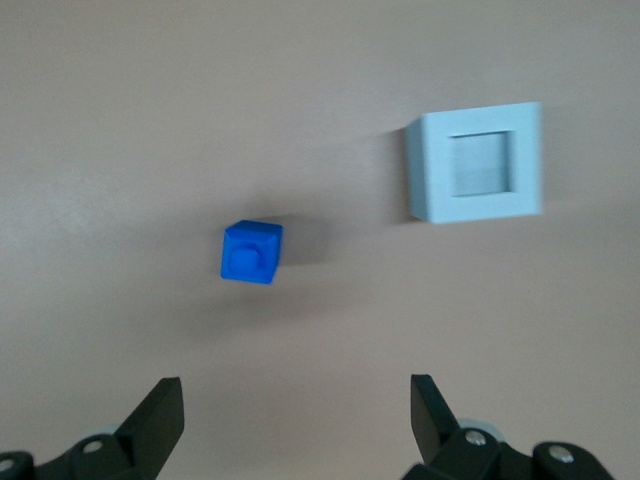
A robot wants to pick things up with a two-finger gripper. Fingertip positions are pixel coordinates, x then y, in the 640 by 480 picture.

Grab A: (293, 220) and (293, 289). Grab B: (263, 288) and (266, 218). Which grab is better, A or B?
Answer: B

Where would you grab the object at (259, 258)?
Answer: [[217, 248], [289, 256]]

